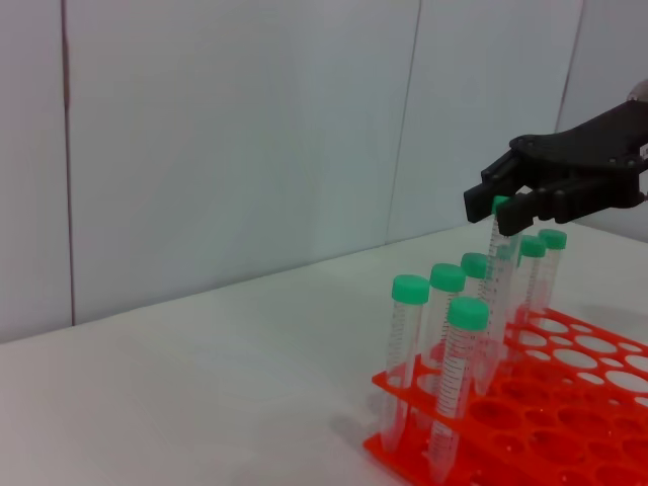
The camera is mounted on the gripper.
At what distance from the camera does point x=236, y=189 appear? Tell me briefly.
Somewhere near 57.8 cm.
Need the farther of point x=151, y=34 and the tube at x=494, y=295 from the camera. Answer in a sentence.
It would be point x=151, y=34.
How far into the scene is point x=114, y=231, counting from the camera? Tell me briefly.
Approximately 50.9 cm.
